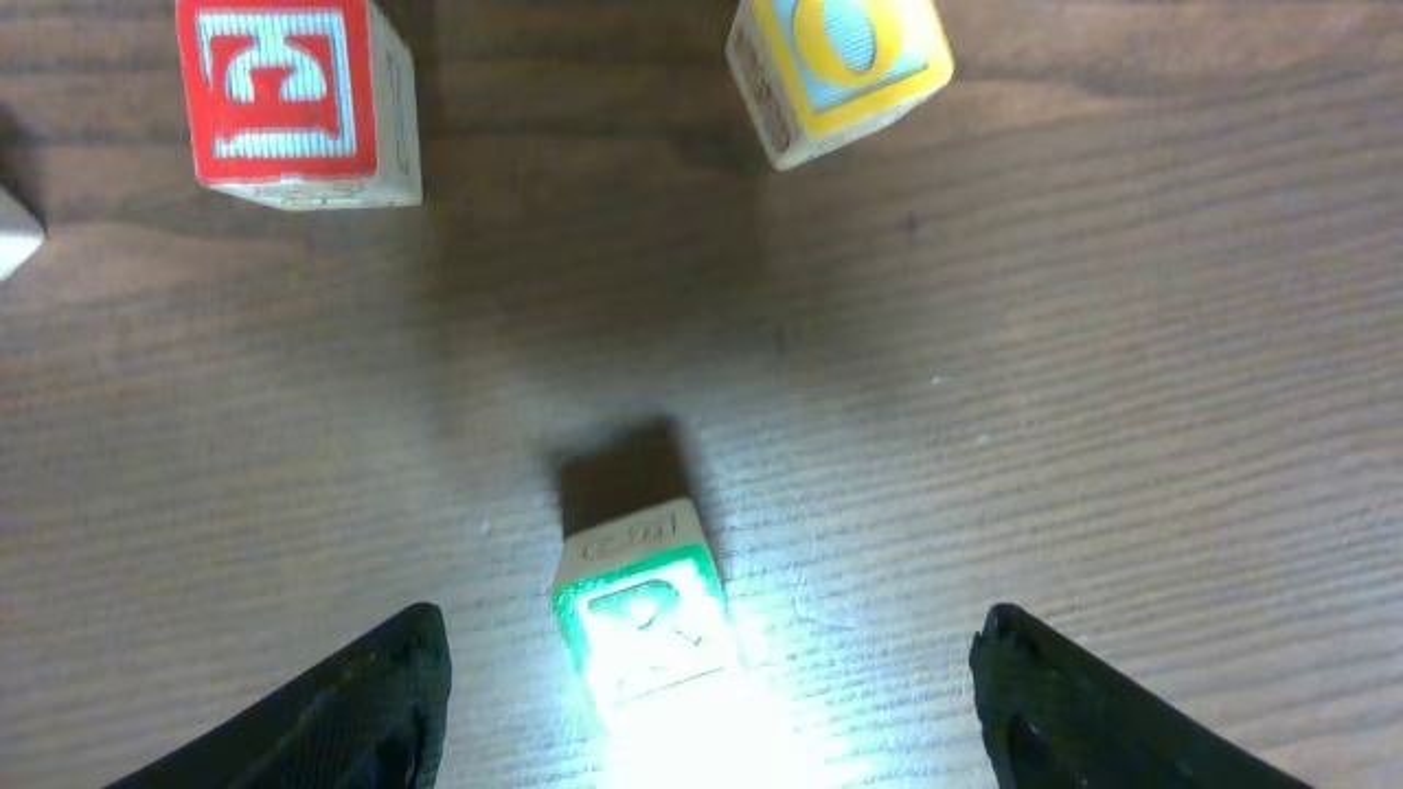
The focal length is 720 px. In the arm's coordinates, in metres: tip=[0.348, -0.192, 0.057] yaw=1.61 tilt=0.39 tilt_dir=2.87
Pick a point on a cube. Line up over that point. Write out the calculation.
Cube: pixel (299, 64)
Where the gripper would land: (677, 563)
Error right in the image ≈ -0.063 m
Error up in the image ≈ 0.085 m
Image right, in the arm's axes = (cos(yaw), sin(yaw)) = (cos(1.61), sin(1.61)) = (-0.039, 0.999)
Image up, in the arm's axes = (-sin(yaw), cos(yaw)) = (-0.999, -0.039)
Move = error right · image right + error up · image up = -0.063 · (-0.039, 0.999) + 0.085 · (-0.999, -0.039) = (-0.082, -0.066) m
Target = tip + move = (0.348, -0.192) + (-0.082, -0.066) = (0.266, -0.258) m
Length of the move = √((-0.082)² + (-0.066)²) = 0.105 m
Lined up before the move (within 0.02 m)? 0.105 ≥ 0.02, so no
